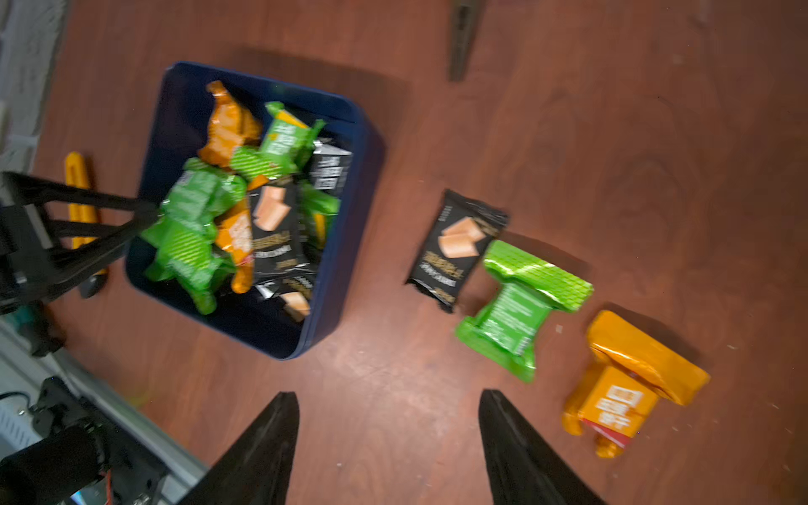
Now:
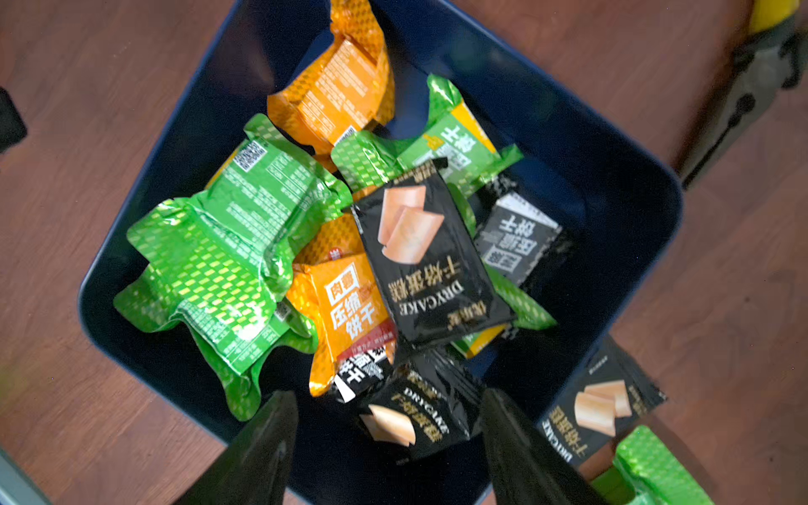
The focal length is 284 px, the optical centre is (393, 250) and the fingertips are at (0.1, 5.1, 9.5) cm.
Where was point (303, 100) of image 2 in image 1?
[210, 142]
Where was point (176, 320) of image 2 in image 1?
[170, 270]
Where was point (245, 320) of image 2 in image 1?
[200, 261]
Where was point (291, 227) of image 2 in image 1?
[211, 206]
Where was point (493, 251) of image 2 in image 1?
[318, 180]
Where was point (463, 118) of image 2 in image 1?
[284, 117]
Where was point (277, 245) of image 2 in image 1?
[205, 216]
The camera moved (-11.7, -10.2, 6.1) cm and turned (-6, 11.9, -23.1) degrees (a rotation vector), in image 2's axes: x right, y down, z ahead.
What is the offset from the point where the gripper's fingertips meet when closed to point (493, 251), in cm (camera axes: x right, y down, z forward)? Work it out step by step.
Same point in image 1: (318, 180)
Lens distortion: small
With the camera's turn undone = (318, 180) rotated by (6, -11.9, 23.1) degrees = (293, 103)
Parallax in x = 293 - 493 = -200 px
Pixels from centre = 293 - 393 = -100 px
Depth = (focal length × move right - pixels from centre × move ahead) / parallax = (284 × (-11.7) - (-100) × 6.1) / (-200) = (-3322.8 - (-610)) / (-200) = -2712.8 / (-200) = 13.6 cm
Right of the camera = (x - centre x) × depth / focal length = (493 - 393) × 13.6 / 284 = 4.8 cm
Down from the camera = (y - centre y) × depth / focal length = (251 - 250) × 13.6 / 284 = 0.0 cm
From the fingertips = (right, down, depth) - fingertips = (4.8, 0.0, 13.6) - (0.1, 5.1, 9.5) = (4.7, -5.1, 4.1) cm
If I closed now, would that point be between the fingertips? no
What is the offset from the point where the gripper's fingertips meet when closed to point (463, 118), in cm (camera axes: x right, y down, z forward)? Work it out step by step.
Same point in image 1: (284, 117)
Lens distortion: small
With the camera's turn undone = (284, 117) rotated by (6, -11.9, 23.1) degrees = (282, 14)
Parallax in x = 282 - 463 = -181 px
Pixels from centre = 282 - 393 = -111 px
Depth = (focal length × move right - pixels from centre × move ahead) / parallax = (284 × (-11.7) - (-111) × 6.1) / (-181) = (-3322.8 - (-677.1)) / (-181) = -2645.7 / (-181) = 14.6 cm
Right of the camera ≈ 3.6 cm
Down from the camera ≈ -6.3 cm
From the fingertips = (right, down, depth) - fingertips = (3.6, -6.3, 14.6) - (0.1, 5.1, 9.5) = (3.5, -11.4, 5.1) cm
If I closed now, would that point be between the fingertips? no
